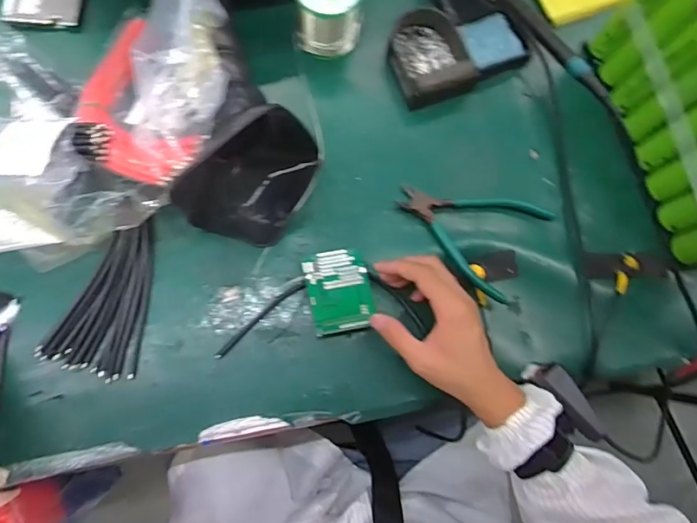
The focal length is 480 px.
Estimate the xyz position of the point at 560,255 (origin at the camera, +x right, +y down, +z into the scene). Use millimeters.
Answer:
(214, -7, 507)

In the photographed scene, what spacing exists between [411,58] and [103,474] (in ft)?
2.14

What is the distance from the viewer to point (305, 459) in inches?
23.84

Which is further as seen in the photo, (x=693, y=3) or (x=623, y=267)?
(x=623, y=267)

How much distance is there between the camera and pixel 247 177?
0.48m

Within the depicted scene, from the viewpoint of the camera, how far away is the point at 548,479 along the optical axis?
1.367 ft

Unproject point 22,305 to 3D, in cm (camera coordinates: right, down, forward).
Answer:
(-31.9, 4.3, 45.4)

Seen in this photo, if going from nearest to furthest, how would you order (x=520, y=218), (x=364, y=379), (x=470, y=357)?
(x=470, y=357)
(x=364, y=379)
(x=520, y=218)

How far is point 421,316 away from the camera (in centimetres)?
48.0

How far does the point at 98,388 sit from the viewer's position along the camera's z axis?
1.435 feet

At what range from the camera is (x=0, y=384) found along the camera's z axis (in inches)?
17.13

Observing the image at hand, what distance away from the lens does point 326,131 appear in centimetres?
52.3

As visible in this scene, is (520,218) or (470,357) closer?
(470,357)

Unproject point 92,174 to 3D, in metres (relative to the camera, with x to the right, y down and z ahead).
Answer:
(-0.251, -0.085, 0.458)

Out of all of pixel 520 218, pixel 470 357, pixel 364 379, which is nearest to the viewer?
pixel 470 357

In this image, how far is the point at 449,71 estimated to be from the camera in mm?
523

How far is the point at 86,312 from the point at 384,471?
1.198 feet

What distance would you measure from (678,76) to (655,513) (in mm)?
385

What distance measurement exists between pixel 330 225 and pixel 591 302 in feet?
0.88

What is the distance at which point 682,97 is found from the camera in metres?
0.47

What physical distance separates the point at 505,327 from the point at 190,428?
1.043ft

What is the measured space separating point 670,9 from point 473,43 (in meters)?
0.18

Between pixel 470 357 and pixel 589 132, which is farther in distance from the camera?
pixel 589 132
